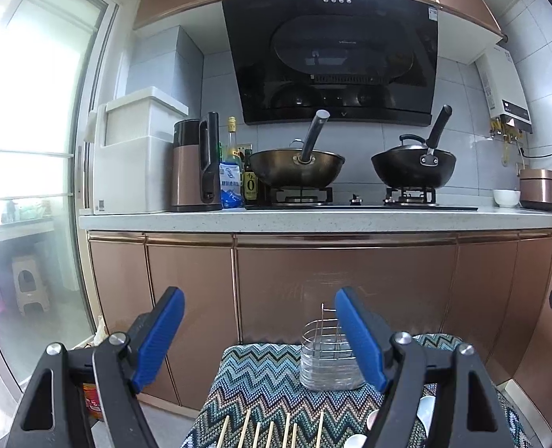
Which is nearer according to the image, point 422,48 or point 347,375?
point 347,375

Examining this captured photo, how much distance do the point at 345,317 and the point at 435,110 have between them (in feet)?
4.326

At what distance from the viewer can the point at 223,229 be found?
0.555m

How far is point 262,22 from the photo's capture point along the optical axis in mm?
665

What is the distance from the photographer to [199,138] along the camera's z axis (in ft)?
1.954

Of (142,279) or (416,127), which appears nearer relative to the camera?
(142,279)

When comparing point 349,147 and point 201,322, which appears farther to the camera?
point 349,147

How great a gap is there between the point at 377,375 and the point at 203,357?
2.298ft

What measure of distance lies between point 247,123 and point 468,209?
95.0 centimetres

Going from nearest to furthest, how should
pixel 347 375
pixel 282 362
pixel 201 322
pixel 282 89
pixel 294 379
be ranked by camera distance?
pixel 347 375, pixel 294 379, pixel 282 362, pixel 201 322, pixel 282 89

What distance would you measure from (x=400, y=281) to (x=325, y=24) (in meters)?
0.863

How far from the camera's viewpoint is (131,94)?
554 mm

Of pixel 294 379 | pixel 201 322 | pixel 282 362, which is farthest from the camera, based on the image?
pixel 201 322

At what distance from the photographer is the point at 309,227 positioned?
1.733 ft

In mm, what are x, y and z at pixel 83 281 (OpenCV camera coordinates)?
(-828, 253, 787)

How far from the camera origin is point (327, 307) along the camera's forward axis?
1.821 ft

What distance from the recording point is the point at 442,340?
0.465 meters

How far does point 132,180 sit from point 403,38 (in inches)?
42.04

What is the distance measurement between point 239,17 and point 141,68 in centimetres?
48.5

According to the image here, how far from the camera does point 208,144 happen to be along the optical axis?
56.9 cm

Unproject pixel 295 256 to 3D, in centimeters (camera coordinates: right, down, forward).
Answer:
(4.5, 7.4, 54.7)

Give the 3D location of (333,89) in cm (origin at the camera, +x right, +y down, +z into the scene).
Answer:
(25.0, -56.8, 89.8)

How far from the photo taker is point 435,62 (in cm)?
69.0
